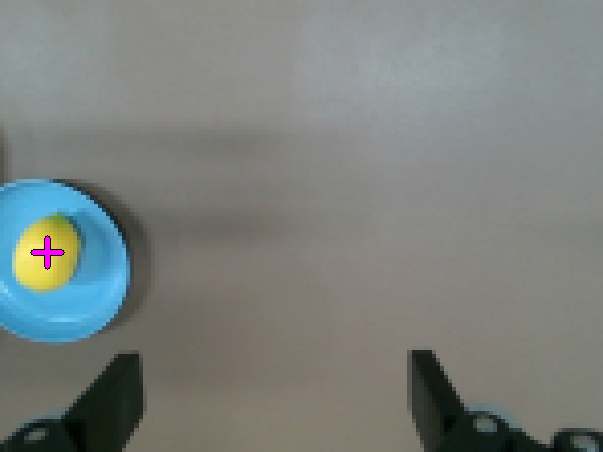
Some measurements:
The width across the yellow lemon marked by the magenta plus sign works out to 6 centimeters.
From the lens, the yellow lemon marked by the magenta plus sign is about 48 centimeters away.
